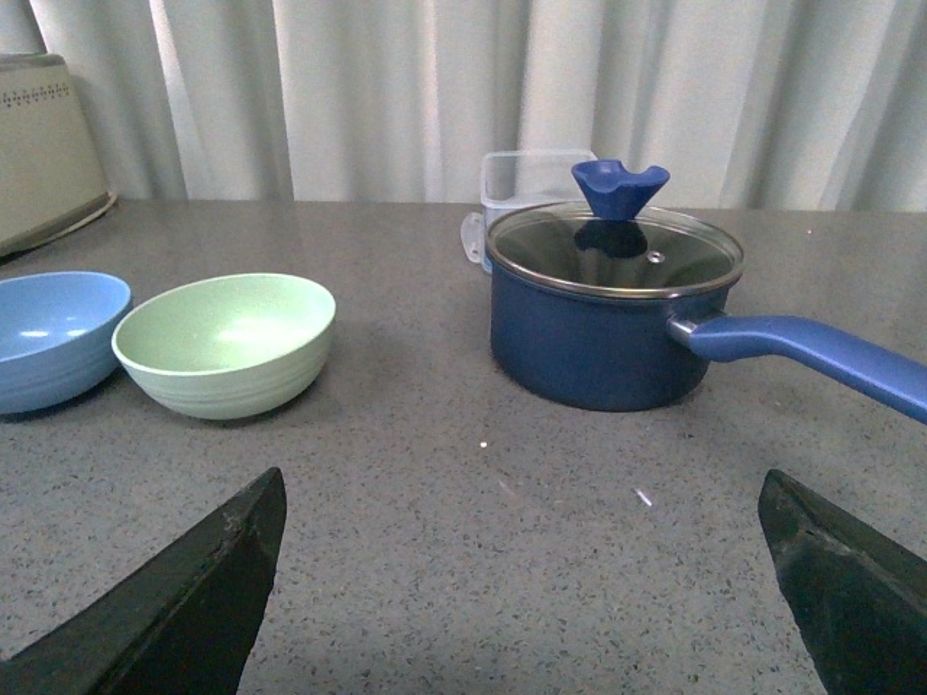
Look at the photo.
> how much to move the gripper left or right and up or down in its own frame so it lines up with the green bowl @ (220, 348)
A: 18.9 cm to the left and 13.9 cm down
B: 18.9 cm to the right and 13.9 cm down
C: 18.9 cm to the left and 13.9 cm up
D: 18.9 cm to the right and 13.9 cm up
A
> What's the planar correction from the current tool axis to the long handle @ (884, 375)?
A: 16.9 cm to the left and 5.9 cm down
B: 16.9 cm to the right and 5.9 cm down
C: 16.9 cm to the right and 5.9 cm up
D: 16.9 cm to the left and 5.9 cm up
B
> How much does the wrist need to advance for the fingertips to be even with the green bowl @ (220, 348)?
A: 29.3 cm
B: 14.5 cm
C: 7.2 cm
A
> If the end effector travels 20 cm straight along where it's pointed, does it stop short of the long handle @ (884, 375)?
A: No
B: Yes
A
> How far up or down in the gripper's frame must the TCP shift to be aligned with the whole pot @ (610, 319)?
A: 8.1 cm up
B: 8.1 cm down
B
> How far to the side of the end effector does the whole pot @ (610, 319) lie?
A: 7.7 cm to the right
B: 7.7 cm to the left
A
